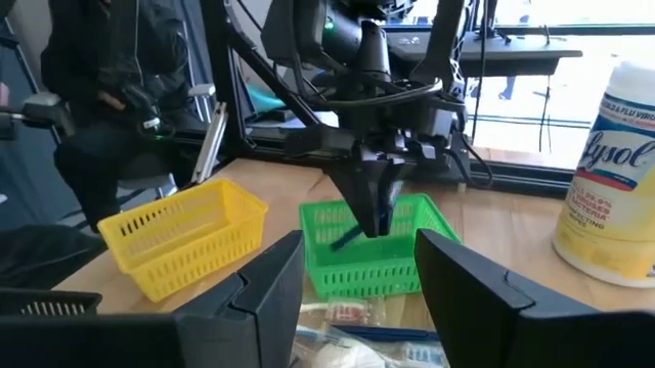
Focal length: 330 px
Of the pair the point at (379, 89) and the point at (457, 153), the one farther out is the point at (457, 153).
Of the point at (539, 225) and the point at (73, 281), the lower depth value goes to the point at (73, 281).
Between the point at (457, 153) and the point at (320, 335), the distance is 14.2 in.
